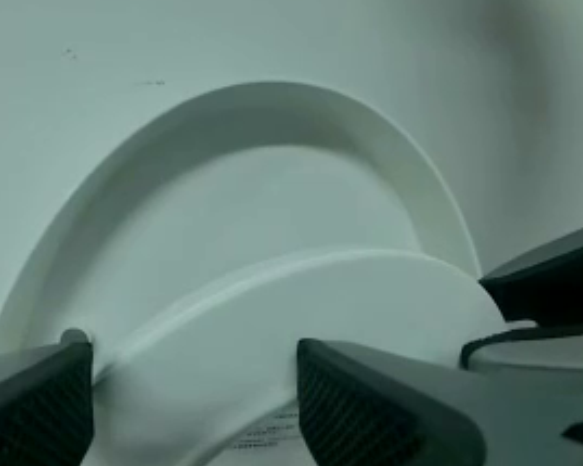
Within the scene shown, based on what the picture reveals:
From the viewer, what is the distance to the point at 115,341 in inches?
8.06

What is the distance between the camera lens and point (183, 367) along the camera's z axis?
0.309 feet

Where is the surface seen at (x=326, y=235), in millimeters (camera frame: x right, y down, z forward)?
(27, 2, 258)

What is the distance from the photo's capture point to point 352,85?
259 mm

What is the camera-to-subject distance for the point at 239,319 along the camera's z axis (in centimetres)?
10.0

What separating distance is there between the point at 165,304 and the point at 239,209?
0.09 metres

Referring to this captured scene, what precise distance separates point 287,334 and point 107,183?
0.14 meters

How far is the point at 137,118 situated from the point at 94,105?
3.2cm

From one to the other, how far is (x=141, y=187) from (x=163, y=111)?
0.06m

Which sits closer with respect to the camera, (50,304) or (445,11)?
(50,304)

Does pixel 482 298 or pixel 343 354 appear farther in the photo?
pixel 482 298

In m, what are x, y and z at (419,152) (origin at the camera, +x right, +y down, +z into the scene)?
(0.093, -0.055, 0.235)

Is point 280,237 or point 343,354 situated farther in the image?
point 280,237

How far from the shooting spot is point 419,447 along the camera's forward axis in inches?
2.23

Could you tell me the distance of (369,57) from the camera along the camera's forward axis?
260 millimetres

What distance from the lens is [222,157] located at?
8.40 inches

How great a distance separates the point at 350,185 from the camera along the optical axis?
0.26 metres

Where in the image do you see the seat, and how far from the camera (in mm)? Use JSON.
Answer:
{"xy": [384, 298], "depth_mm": 117}
